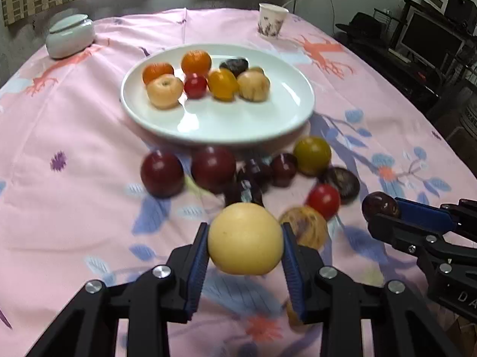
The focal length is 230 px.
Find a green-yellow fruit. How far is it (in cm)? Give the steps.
Pixel: (312, 155)
Edges: (311, 177), (313, 135)
Size in pixels = √((313 − 311)² + (177 − 135)²) = 42 px
Physical size ≈ 4.2 cm
Distance from the camera = focal length × physical size ÷ size in pixels = 230 × 4.2 ÷ 42 = 23.0 cm
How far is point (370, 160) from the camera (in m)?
0.266
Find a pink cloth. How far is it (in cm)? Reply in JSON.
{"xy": [66, 216], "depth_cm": 16.9}
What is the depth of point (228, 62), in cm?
32.8
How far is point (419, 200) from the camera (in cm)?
22.9
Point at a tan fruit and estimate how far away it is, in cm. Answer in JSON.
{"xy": [305, 224], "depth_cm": 16.4}
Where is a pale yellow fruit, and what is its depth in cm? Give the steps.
Pixel: (245, 238)
Edges: (207, 239), (283, 239)
Size in pixels = 283 − 207 = 76 px
Physical size ≈ 3.5 cm
Distance from the camera = focal length × physical size ÷ size in pixels = 230 × 3.5 ÷ 76 = 10.6 cm
